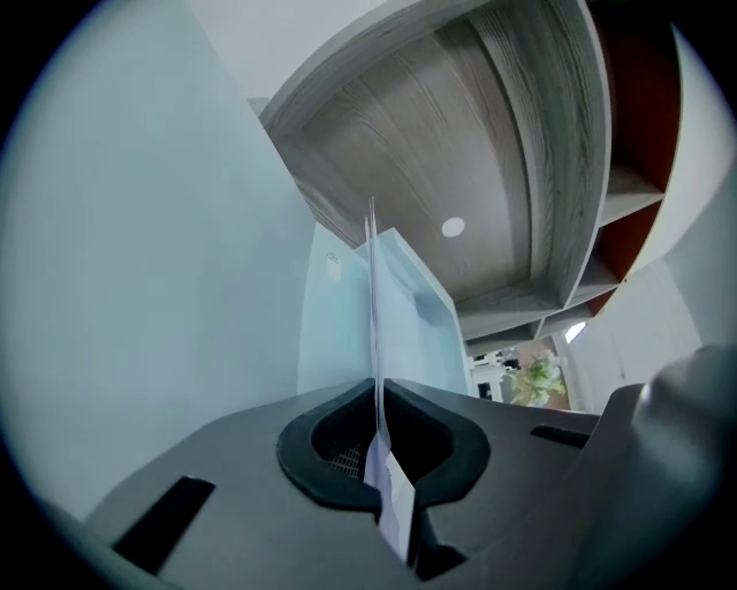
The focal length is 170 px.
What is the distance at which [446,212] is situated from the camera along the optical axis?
0.986ft

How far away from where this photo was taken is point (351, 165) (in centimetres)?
23.8

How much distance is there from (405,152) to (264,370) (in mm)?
311

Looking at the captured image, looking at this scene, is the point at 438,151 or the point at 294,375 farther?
the point at 438,151

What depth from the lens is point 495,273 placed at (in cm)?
42.8

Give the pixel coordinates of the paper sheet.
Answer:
[387, 498]

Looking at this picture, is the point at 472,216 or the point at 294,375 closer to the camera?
the point at 294,375

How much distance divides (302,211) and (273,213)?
0.120 ft

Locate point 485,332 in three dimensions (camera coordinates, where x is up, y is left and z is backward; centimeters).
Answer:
(-11.0, -33.5, -45.8)

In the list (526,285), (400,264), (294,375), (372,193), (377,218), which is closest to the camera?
(294,375)

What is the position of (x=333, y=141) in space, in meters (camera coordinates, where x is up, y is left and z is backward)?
(0.229, 0.057, -0.206)

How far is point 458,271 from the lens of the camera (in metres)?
0.432

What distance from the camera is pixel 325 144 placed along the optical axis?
20.9 centimetres

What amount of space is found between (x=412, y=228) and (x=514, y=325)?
39.7 cm

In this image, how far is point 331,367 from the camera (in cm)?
11.5

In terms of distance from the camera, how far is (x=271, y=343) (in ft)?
0.272

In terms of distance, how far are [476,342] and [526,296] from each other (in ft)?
1.069

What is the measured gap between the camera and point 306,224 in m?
0.137
